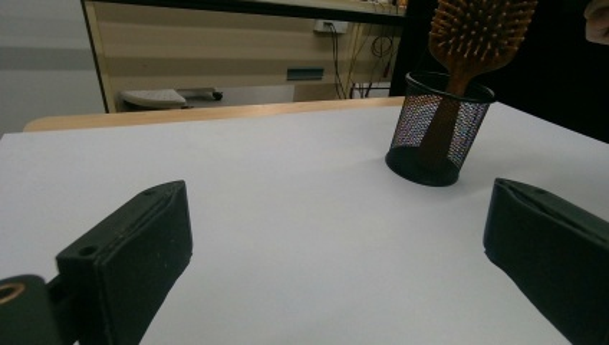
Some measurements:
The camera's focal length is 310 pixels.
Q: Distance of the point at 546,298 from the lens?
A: 0.074 m
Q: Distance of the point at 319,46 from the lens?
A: 1.532 m
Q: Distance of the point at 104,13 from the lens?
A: 1.081 m
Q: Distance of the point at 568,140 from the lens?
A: 0.506 m
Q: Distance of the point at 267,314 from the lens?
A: 0.181 m
